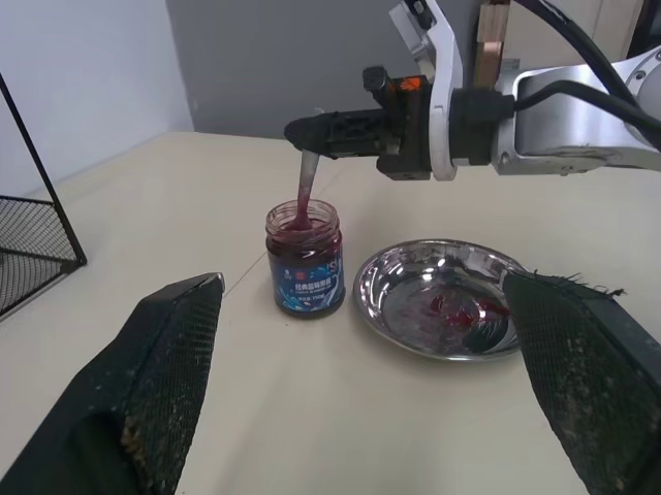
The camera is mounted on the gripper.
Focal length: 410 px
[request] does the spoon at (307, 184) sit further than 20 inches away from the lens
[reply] no
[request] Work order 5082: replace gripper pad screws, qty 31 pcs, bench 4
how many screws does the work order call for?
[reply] The work order calls for 31 pcs.
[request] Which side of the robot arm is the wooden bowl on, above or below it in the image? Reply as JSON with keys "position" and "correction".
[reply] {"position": "below", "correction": "the bowl is shiny metal, not wooden"}
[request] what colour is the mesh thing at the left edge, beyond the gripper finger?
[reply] black
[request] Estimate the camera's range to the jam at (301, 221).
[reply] 11.8 inches from the camera.
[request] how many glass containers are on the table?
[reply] just one
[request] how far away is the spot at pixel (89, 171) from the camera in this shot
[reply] Looks like 25.2 inches.
